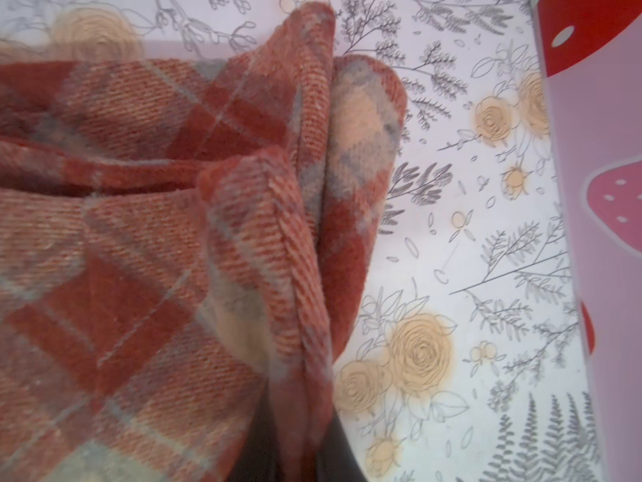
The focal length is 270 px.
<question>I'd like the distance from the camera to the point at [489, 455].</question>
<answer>Around 0.178 m.</answer>
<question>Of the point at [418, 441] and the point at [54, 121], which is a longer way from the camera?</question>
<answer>Looks like the point at [418, 441].</answer>
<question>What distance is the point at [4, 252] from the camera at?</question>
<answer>0.080 m.</answer>
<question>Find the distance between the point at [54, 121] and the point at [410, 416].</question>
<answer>0.224 m</answer>
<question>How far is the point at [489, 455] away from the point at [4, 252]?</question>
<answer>0.257 m or so.</answer>
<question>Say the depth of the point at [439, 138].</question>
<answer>It's roughly 0.169 m from the lens.</answer>
